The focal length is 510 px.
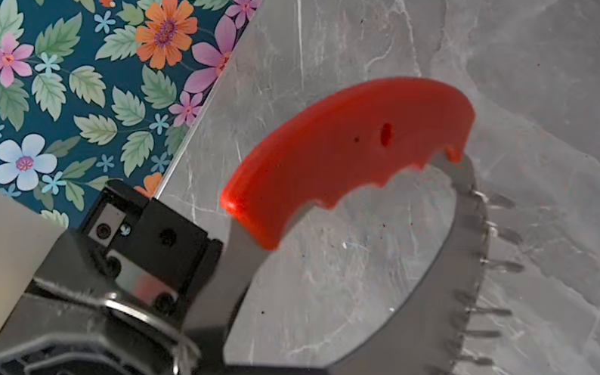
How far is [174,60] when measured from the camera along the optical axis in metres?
0.734

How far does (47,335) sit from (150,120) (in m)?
0.661

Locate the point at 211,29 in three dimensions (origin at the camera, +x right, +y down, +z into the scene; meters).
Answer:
(-0.134, -0.226, 0.740)

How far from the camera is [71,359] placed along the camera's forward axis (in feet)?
0.480

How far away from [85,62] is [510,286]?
1.790 ft

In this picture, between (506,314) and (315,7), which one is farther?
(315,7)

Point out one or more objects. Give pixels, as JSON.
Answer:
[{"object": "flat brushed steel band", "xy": [464, 268]}]

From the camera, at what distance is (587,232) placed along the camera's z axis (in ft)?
1.332

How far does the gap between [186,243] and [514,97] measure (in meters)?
0.342

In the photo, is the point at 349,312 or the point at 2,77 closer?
the point at 349,312

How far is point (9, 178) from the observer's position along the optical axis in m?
0.679

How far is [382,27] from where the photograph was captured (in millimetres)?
546

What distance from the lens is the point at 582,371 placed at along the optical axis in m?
0.395

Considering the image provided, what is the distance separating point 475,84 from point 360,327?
22.3 centimetres

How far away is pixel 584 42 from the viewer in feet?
1.404

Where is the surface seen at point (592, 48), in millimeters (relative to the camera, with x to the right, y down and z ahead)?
(209, -101, 423)

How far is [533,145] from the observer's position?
437 mm

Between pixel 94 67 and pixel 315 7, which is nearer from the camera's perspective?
pixel 315 7
